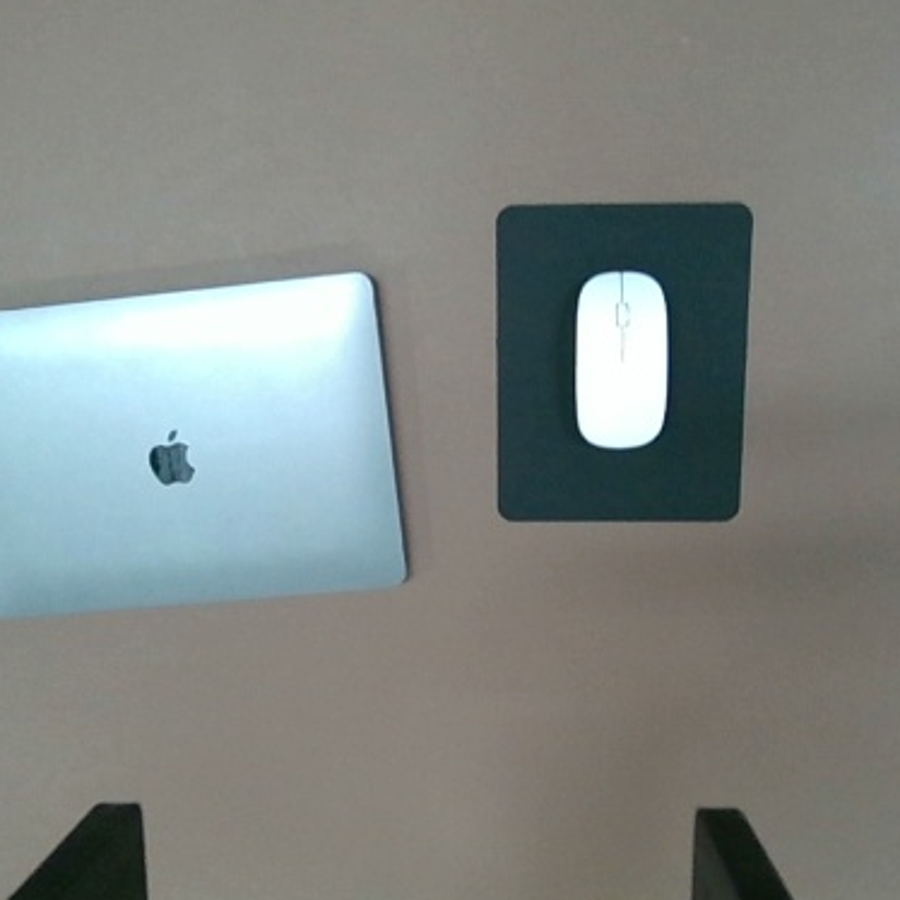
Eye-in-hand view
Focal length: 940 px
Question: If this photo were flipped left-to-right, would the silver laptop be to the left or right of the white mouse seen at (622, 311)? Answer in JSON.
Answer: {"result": "right"}

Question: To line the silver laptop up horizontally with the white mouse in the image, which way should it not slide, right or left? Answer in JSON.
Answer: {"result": "left"}

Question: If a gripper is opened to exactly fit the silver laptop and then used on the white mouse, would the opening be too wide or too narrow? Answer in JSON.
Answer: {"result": "too wide"}

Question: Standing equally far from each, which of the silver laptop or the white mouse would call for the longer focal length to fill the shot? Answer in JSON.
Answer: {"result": "the white mouse"}

